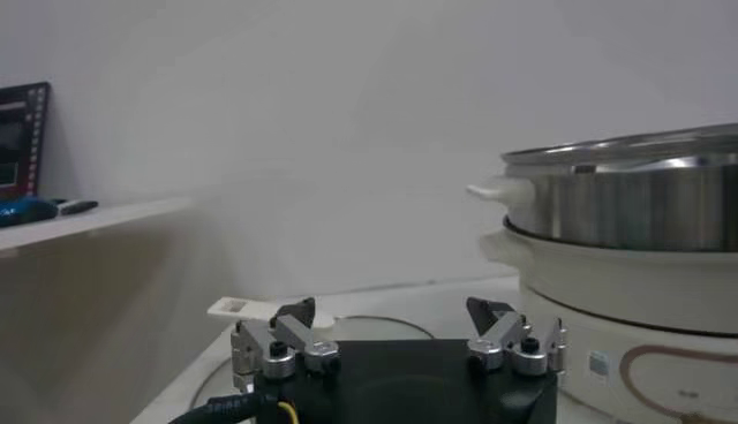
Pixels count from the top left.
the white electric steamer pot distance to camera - 26.1 centimeters
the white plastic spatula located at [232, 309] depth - 42.0 centimeters
